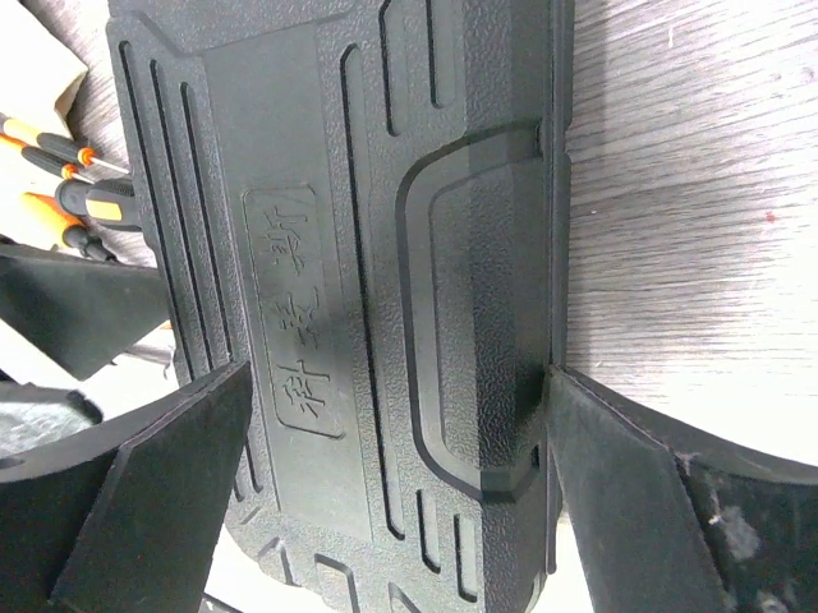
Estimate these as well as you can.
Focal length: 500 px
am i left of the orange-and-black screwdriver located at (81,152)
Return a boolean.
False
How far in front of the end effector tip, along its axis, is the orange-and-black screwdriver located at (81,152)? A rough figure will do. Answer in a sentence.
That'd be 199 millimetres.
